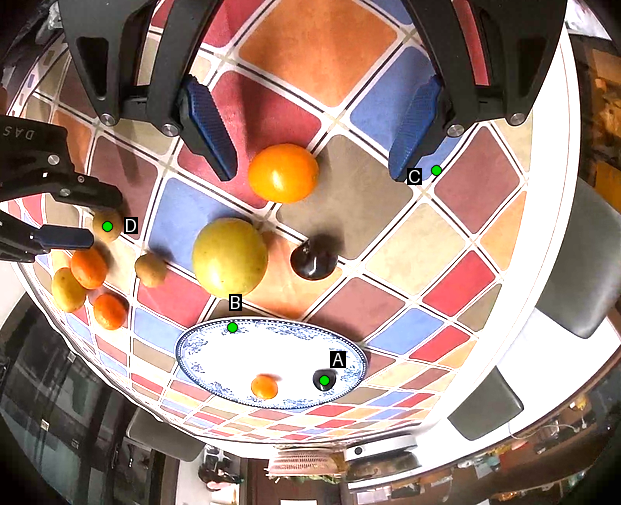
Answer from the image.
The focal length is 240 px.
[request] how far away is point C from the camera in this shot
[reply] The camera is 141 mm from point C.
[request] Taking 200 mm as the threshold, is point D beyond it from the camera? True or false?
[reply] false
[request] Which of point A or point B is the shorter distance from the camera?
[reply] Point B sits closer.
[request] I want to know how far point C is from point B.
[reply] Somewhere around 203 mm.
